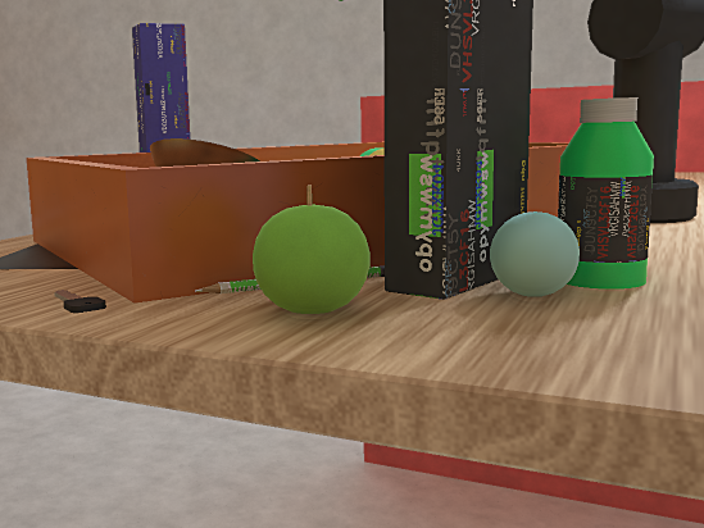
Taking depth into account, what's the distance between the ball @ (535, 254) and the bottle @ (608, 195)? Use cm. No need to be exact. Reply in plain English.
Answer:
It comes to 7 cm.
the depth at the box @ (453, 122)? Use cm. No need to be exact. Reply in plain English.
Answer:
Roughly 42 cm.
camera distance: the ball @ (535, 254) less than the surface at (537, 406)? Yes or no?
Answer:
No
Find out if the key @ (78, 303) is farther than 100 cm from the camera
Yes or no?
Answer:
No
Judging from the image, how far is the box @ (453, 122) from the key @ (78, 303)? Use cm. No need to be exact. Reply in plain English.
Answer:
About 22 cm apart.
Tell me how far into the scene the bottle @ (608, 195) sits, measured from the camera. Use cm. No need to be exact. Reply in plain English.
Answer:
That's 45 cm.
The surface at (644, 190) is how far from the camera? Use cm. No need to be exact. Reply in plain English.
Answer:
About 45 cm.
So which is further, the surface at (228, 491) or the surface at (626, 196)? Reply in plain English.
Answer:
It's the surface at (228, 491).
